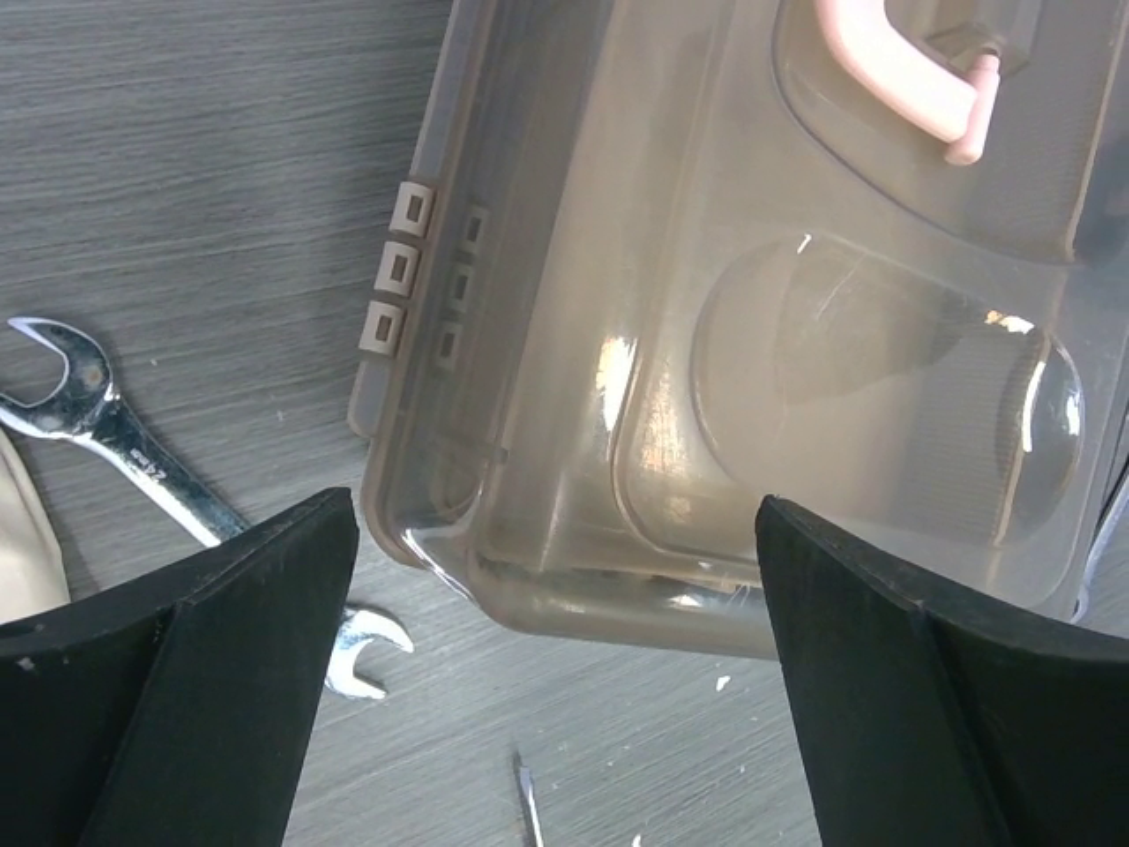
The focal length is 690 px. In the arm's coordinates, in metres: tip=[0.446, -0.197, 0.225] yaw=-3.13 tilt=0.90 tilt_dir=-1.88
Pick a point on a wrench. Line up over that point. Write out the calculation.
Wrench: pixel (83, 413)
Spot straight below the gripper: (405, 444)
Error right in the image ≈ -0.133 m
Error up in the image ≈ 0.015 m
Image right, in the arm's axes = (cos(yaw), sin(yaw)) = (cos(-3.13), sin(-3.13)) = (-1.000, -0.012)
Image up, in the arm's axes = (-sin(yaw), cos(yaw)) = (0.012, -1.000)
Move = error right × image right + error up × image up = -0.133 × (-1.000, -0.012) + 0.015 × (0.012, -1.000) = (0.133, -0.013) m
New position = tip + move = (0.446, -0.197) + (0.133, -0.013) = (0.579, -0.210) m
Distance to move = √(0.133² + (-0.013)²) = 0.134 m
Lined up before moving (within 0.02 m)? 0.134 ≥ 0.02, so no
